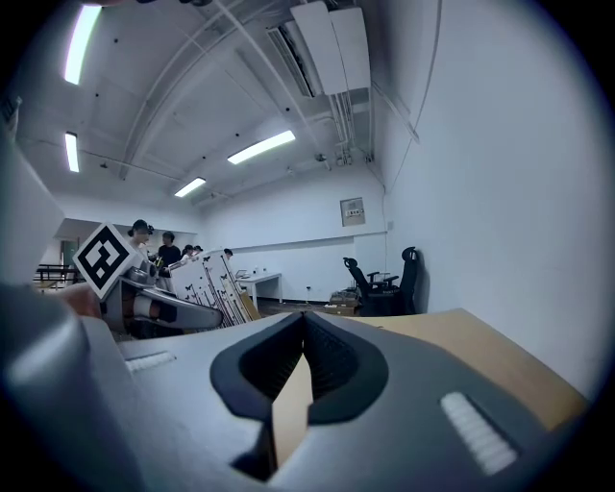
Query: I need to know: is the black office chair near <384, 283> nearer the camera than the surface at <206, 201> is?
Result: yes
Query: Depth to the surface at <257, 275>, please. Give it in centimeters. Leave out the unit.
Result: 324
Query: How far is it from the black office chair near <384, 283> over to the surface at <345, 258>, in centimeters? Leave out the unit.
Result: 67
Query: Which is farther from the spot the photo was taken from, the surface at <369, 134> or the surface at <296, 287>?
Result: surface at <296, 287>
